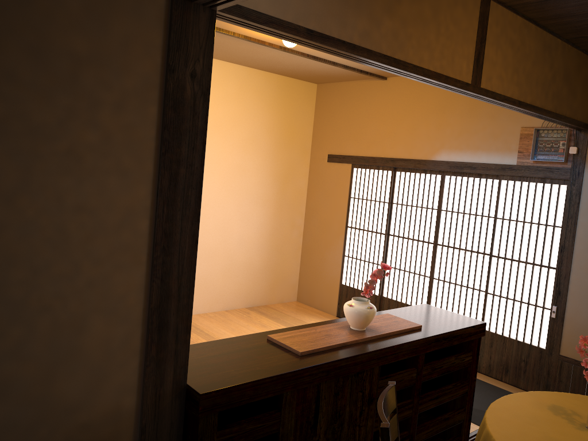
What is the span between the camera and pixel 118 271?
71.6 inches

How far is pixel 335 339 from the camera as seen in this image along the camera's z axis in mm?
2699

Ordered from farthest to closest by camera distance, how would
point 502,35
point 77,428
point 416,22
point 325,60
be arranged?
point 325,60 → point 502,35 → point 416,22 → point 77,428

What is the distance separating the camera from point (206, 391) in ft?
6.53

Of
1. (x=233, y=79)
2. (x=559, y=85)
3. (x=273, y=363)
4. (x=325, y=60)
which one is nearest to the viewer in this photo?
(x=273, y=363)

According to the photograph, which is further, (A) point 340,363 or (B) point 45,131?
(A) point 340,363

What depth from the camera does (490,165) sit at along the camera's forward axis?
5.09m

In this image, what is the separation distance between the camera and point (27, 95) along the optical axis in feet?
5.14

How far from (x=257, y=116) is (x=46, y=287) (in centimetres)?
499

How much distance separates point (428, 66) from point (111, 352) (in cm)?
217

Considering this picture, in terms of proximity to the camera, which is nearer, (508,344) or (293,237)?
(508,344)

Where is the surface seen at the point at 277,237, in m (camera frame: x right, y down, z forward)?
(-0.23, 0.43, 6.89)

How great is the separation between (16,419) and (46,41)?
122 cm

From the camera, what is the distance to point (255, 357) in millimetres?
2397

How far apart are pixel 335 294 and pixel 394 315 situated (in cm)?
336

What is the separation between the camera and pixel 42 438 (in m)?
1.71

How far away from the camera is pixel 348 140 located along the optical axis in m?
6.57

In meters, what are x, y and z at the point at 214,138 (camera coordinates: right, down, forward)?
(-0.95, -0.80, 6.08)

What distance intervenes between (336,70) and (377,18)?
138 inches

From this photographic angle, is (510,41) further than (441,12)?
Yes

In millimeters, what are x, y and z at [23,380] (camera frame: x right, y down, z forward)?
(-880, 567, 1654)

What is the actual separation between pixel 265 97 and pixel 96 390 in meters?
5.12

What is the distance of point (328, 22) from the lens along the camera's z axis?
91.4 inches
